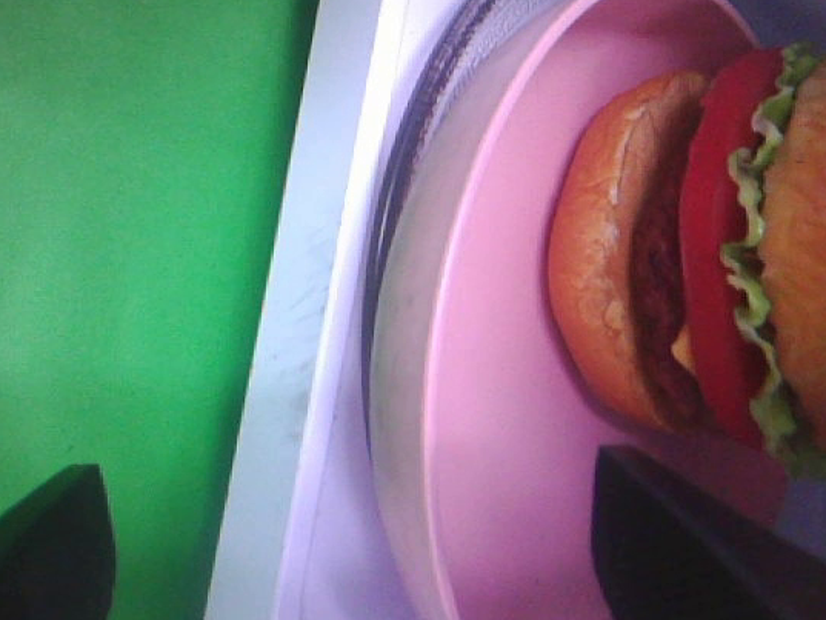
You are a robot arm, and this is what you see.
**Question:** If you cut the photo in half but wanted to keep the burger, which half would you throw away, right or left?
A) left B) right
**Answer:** A

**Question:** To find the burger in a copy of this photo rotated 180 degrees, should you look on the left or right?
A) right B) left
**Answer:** B

